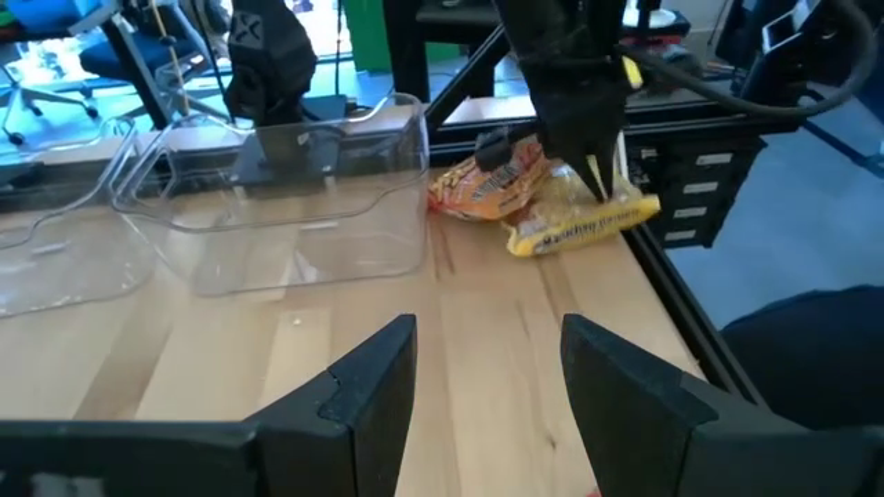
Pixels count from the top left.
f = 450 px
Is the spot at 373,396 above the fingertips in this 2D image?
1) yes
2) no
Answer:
2)
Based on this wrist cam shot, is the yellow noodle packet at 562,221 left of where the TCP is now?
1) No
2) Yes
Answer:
1)
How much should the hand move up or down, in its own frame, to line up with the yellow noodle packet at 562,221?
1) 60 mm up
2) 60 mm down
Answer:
2)
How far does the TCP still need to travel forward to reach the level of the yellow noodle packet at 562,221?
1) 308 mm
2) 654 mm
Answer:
1)
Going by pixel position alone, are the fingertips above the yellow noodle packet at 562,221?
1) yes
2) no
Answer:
2)
